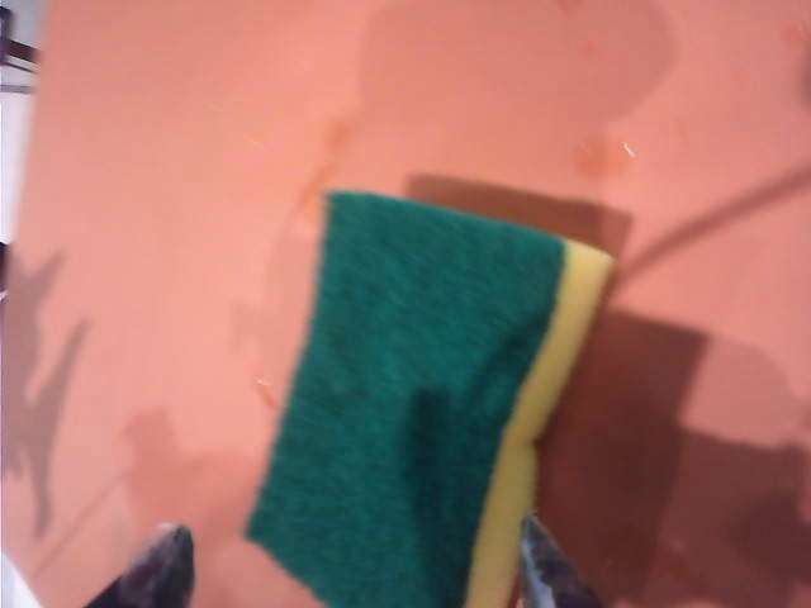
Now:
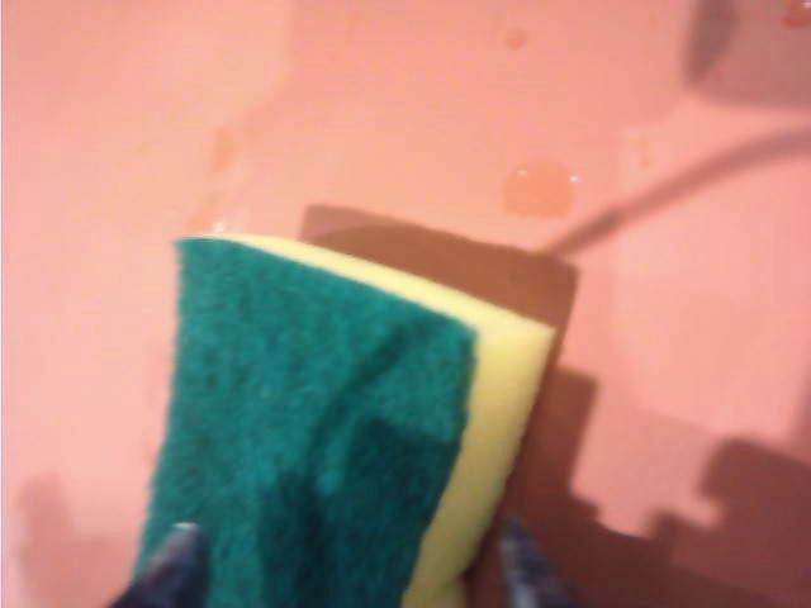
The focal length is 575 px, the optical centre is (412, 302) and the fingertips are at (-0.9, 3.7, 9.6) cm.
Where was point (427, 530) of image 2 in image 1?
[520, 386]
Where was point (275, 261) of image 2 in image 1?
[409, 204]
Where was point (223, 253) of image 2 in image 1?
[365, 200]
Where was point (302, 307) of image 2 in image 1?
[430, 232]
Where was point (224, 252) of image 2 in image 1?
[366, 199]
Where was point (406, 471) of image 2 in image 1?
[510, 340]
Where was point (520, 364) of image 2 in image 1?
[590, 274]
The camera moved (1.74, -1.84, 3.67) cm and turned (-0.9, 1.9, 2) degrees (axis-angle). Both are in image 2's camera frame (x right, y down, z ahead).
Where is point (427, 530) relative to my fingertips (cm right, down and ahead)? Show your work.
Same point in image 1: (520, 386)
Lens distortion: small
With the camera's turn undone = (520, 386) rotated by (0.9, -1.9, -2) degrees = (503, 373)
Disparity in y = 373 − 530 = -157 px
Pixels from centre = 373 − 302 = 71 px
Depth = (focal length × move down − pixels from centre × move ahead) ÷ disparity = (575 × (-1.84) − 71 × 3.67) ÷ (-157) = (-1058 − 260.57) ÷ (-157) = -1318.57 ÷ (-157) = 8.4 cm
Right of the camera = (x − centre x) × depth ÷ focal length = (427 − 412) × 8.4 ÷ 575 = 0.2 cm
Down from the camera = (y − centre y) × depth ÷ focal length = (530 − 302) × 8.4 ÷ 575 = 3.3 cm
From the fingertips = (right, down, depth) − fingertips = (0.2, 3.3, 8.4) − (-0.9, 3.7, 9.6) = (1.1, -0.4, -1.2) cm
Between the fingers? yes
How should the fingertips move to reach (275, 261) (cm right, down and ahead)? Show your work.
Same point in image 1: (409, 204)
Lens distortion: small
With the camera's turn undone = (409, 204) rotated by (0.9, -1.9, -2) degrees = (386, 195)
Disparity in x = 386 − 275 = 111 px
Pixels from centre = 386 − 412 = -26 px
Depth = (focal length × move right − pixels from centre × move ahead) ÷ disparity = (575 × 1.74 − (-26) × 3.67) ÷ 111 = (1000.5 − (-95.42)) ÷ 111 = 1095.92 ÷ 111 = 9.9 cm
Right of the camera = (x − centre x) × depth ÷ focal length = (275 − 412) × 9.9 ÷ 575 = -2.4 cm
Down from the camera = (y − centre y) × depth ÷ focal length = (261 − 302) × 9.9 ÷ 575 = -0.7 cm
From the fingertips = (right, down, depth) − fingertips = (-2.4, -0.7, 9.9) − (-0.9, 3.7, 9.6) = (-1.5, -4.4, 0.3) cm
Between the fingers? no
